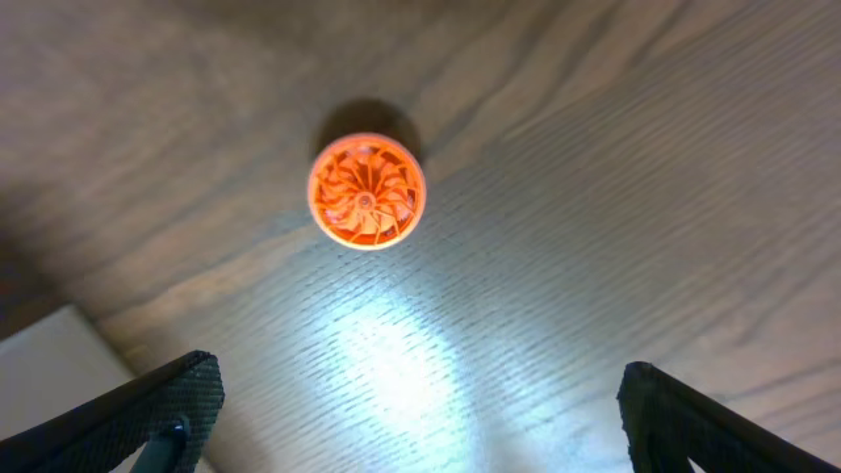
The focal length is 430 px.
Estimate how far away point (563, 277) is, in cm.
23.0
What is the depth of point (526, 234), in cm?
22.1
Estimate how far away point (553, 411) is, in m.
0.256
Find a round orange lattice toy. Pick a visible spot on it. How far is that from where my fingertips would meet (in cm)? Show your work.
Where the fingertips would meet: pixel (415, 391), depth: about 9.5 cm
Round orange lattice toy: pixel (365, 192), depth: about 18.5 cm
Forward = object depth - fingertip depth = 18.5 - 9.5 = 9.0 cm
Right of the fingertips: about -2.2 cm
Down from the fingertips: about -5.3 cm
Distance = sqrt(forward^2 + right^2 + down^2) = sqrt(9.0^2 + (-2.2)^2 + (-5.3)^2) = 10.7 cm
